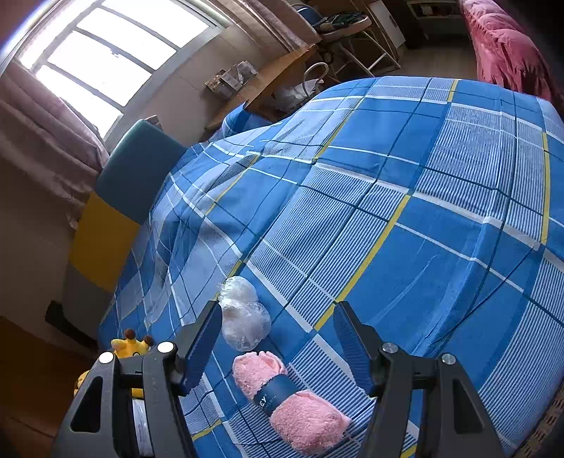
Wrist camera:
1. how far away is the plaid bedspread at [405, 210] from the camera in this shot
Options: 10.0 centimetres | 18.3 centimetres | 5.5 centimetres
18.3 centimetres
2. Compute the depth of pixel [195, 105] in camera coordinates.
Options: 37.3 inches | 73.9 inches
37.3 inches
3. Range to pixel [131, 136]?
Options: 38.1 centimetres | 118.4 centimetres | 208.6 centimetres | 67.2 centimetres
67.2 centimetres
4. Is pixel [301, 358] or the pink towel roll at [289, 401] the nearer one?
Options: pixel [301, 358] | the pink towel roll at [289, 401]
the pink towel roll at [289, 401]
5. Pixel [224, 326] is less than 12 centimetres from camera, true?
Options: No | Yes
No
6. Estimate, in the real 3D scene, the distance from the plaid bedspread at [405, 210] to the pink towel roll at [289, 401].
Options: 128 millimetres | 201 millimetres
201 millimetres
